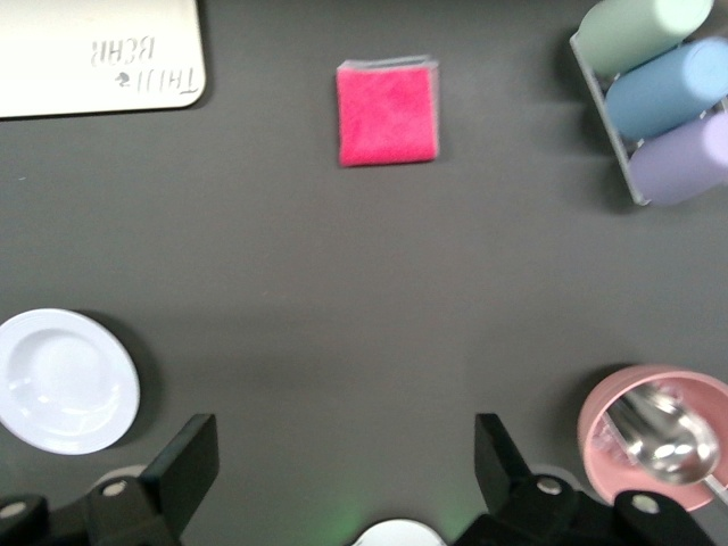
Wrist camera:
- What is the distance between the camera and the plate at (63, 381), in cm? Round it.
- Approx. 64 centimeters.
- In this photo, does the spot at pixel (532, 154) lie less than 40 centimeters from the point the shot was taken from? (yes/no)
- No.
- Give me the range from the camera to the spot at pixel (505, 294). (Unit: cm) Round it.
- Approx. 59 centimeters.
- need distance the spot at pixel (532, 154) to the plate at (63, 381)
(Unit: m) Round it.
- Approx. 0.73 meters.
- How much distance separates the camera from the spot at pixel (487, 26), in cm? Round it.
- Approx. 52 centimeters.
